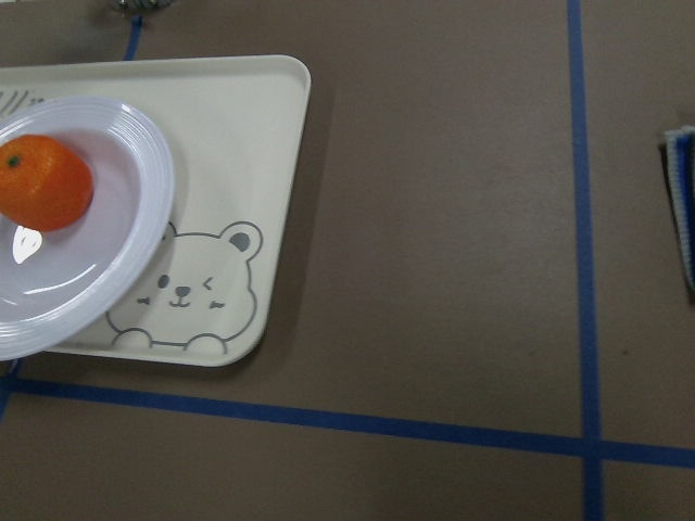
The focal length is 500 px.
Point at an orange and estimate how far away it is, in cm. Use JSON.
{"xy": [47, 187], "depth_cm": 36.8}
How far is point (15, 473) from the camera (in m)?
0.335
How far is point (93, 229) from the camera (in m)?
0.403
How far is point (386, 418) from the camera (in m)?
0.310
